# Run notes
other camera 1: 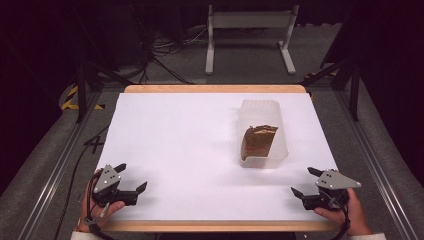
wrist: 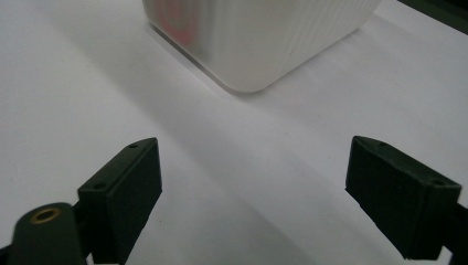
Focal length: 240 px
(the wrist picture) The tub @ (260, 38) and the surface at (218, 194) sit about 90 millimeters from each other.
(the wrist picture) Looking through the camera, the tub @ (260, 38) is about 133 millimeters away.
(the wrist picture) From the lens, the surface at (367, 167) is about 86 millimeters away.
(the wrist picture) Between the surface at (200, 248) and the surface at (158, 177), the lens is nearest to the surface at (158, 177).
